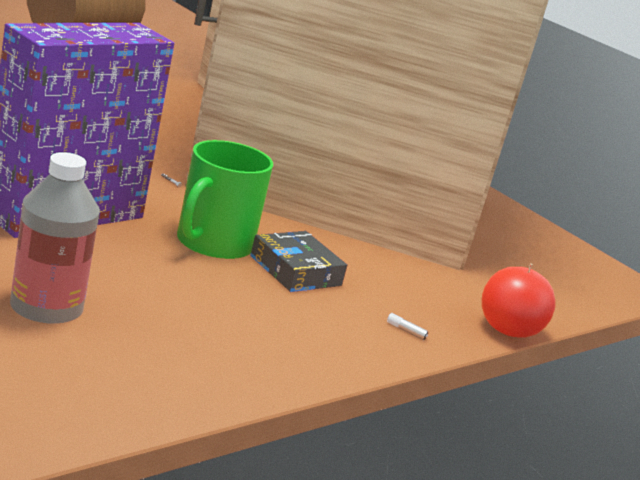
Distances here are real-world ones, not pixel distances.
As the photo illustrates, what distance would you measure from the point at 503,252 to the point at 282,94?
0.35m

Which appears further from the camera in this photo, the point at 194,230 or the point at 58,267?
the point at 194,230

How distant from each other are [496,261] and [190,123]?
48.4cm

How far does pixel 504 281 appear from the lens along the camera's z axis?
1.16 m

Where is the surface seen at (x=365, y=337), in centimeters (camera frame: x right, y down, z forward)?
(4.6, 9.8, 111.5)

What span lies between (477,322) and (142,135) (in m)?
0.41

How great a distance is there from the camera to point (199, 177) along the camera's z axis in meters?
1.17

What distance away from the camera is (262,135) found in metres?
1.31

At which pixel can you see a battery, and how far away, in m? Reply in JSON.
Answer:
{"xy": [407, 326], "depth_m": 1.140}

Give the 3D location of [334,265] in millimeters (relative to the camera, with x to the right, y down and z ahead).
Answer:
(15, 27, 1185)

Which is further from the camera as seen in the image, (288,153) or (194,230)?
(288,153)

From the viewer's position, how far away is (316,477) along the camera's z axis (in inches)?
74.97

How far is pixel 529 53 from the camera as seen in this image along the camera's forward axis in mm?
1211

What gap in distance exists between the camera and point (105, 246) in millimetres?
1163

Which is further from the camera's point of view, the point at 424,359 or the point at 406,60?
the point at 406,60

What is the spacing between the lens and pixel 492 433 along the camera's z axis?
2.16 metres

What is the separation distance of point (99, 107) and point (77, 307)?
0.23 m

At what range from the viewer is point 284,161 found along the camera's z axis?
4.305ft

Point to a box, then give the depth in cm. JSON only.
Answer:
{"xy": [298, 260], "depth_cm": 117.6}
